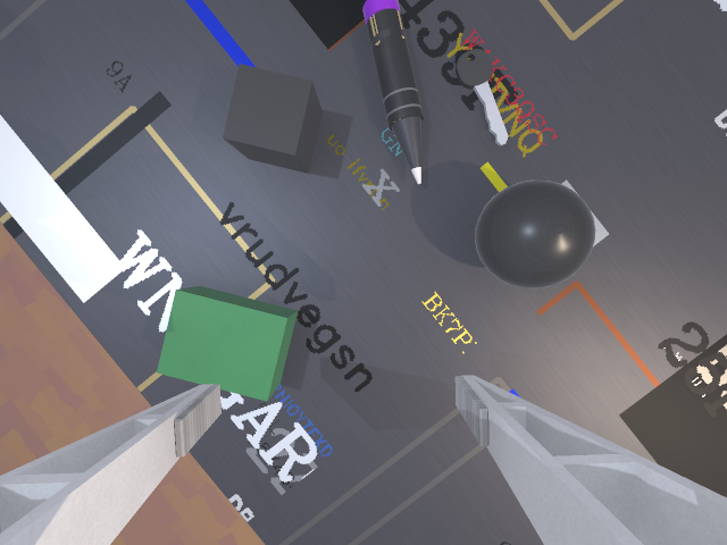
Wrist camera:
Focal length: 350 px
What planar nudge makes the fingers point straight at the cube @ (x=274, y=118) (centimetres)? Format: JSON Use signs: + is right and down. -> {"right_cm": -3.1, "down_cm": -11.2}
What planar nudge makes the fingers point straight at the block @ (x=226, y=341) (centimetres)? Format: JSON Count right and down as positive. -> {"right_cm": -5.7, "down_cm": -0.8}
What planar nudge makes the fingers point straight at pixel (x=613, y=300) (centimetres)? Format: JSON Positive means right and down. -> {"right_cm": 14.6, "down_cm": -2.5}
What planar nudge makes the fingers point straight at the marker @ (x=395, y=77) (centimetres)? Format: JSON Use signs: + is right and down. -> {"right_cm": 2.5, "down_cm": -13.7}
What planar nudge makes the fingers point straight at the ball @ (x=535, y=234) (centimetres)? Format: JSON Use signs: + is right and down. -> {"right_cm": 7.9, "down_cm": -5.9}
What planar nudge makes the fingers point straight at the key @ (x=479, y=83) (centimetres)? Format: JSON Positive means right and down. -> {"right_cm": 7.1, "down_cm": -14.0}
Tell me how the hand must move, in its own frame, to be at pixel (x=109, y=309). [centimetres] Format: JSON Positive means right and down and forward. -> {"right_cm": -13.3, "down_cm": -1.9, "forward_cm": 7.2}
